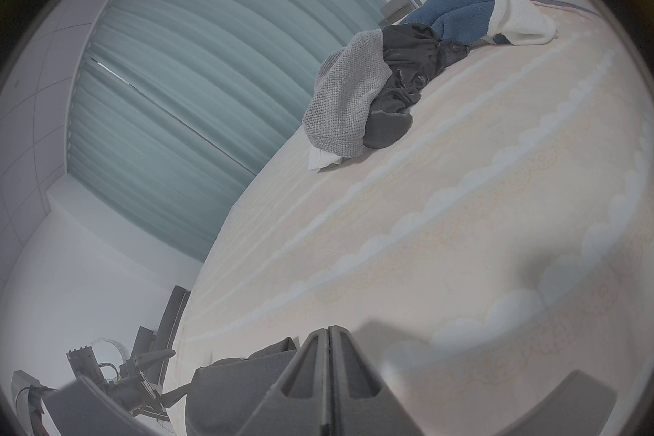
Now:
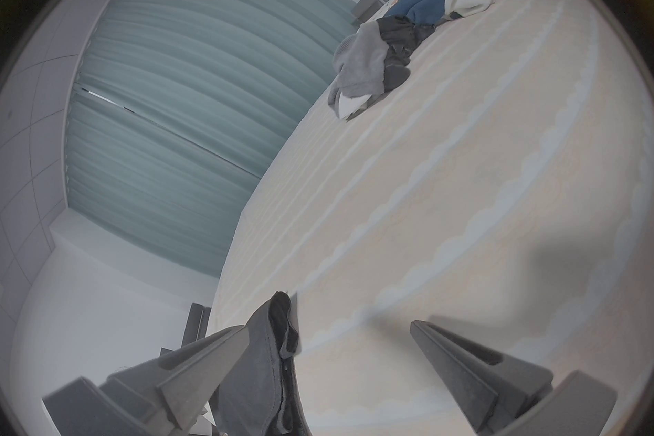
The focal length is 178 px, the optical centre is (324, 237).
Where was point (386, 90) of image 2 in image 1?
[368, 149]
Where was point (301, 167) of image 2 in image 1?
[270, 206]
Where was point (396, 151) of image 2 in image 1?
[322, 304]
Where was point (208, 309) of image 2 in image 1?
[188, 293]
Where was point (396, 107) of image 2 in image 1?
[363, 198]
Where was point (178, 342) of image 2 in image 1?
[157, 322]
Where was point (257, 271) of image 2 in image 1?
[212, 311]
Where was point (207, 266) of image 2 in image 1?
[196, 251]
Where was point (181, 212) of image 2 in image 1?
[175, 196]
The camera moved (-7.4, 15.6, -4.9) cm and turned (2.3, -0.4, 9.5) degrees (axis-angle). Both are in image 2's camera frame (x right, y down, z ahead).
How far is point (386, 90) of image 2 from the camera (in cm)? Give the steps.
In image 1: (368, 149)
Lens distortion: too large to triangulate
Depth ~ 25.5 cm
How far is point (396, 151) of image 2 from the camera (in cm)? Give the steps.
In image 1: (322, 304)
Lens distortion: too large to triangulate
Depth ~ 18.4 cm
